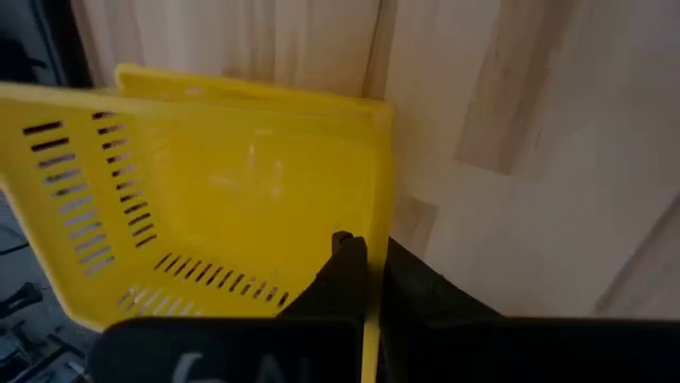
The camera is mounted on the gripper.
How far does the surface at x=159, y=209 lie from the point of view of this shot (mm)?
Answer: 224 millimetres
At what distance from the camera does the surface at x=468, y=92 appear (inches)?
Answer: 6.3 inches
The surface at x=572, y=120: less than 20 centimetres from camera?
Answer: yes
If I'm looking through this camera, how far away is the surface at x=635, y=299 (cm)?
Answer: 17.1 centimetres
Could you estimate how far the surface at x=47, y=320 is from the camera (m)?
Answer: 3.631 metres
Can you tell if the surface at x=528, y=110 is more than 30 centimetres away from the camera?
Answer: no
